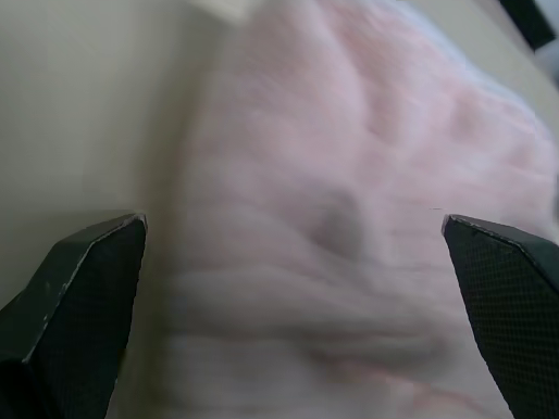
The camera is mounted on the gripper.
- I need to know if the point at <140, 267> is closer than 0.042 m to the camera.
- No
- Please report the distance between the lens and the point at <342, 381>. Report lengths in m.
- 0.096 m
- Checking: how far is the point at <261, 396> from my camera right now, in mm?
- 83 mm
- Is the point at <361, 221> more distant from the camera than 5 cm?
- Yes
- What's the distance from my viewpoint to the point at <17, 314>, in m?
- 0.059 m
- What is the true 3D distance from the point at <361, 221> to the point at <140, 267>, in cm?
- 5.8 cm
